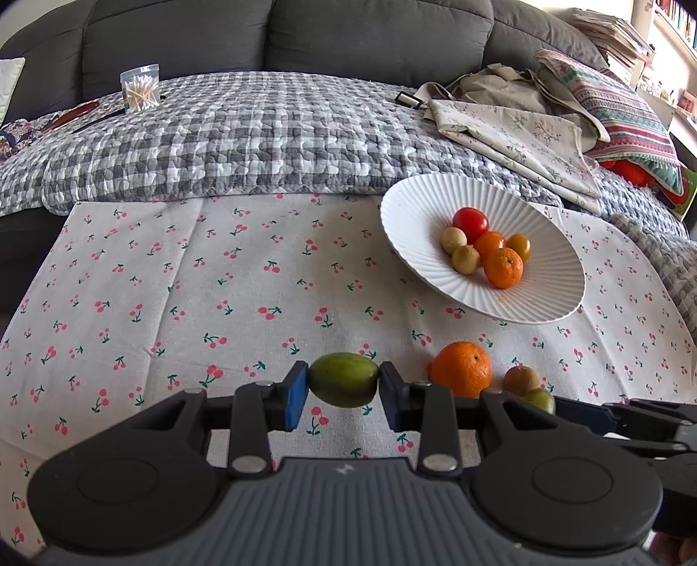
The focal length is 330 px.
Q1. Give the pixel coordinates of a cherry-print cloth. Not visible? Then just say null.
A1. (218, 283)

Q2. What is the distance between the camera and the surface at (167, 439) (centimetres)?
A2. 6.3

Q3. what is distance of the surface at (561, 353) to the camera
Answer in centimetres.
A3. 24.1

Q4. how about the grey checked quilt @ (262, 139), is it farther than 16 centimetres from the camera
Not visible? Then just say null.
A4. yes

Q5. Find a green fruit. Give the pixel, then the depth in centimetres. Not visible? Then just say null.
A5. (344, 380), 13.4 centimetres

